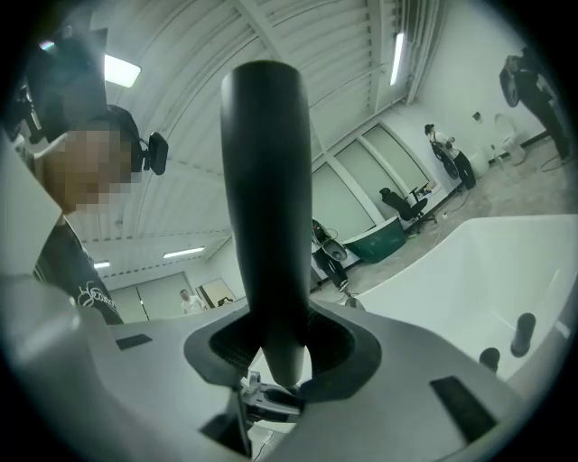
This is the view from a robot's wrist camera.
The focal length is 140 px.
The 3D distance between the surface at (220, 269) and the surface at (286, 254) comes to 5.58 m.
From where the picture was taken, the surface at (220, 269) is about 4.83 m away.
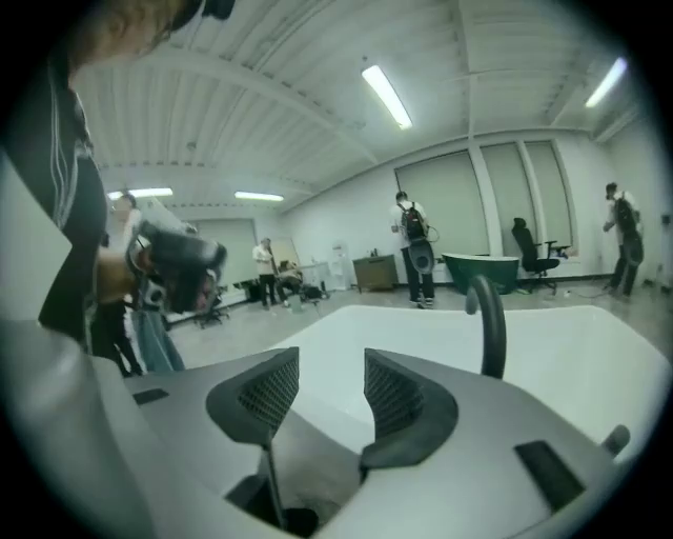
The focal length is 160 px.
The 3D distance between the surface at (250, 211) and the surface at (248, 271) comes to 1.91 m.
From where the picture was taken, the surface at (255, 187) is about 3.38 m away.
